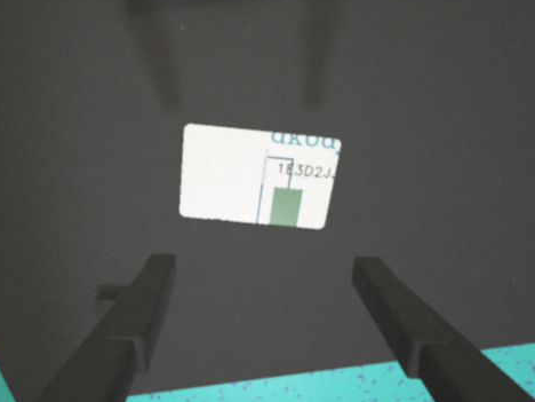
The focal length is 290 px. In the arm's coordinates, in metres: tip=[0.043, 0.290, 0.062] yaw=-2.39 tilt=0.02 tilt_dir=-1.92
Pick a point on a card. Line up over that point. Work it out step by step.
Card: at (257, 175)
Spot straight below the gripper: (251, 198)
Error right in the image ~ 0.003 m
Error up in the image ~ 0.014 m
Image right, in the arm's axes = (cos(yaw), sin(yaw)) = (cos(-2.39), sin(-2.39)) = (-0.731, -0.683)
Image up, in the arm's axes = (-sin(yaw), cos(yaw)) = (0.683, -0.731)
Move = error right * image right + error up * image up = 0.003 * (-0.731, -0.683) + 0.014 * (0.683, -0.731) = (0.007, -0.012) m
Target = tip + move = (0.043, 0.290) + (0.007, -0.012) = (0.050, 0.278) m
Distance to move = sqrt(0.007**2 + (-0.012)**2) = 0.014 m
Lined up already (within 0.02 m)? 0.014 < 0.02, so yes
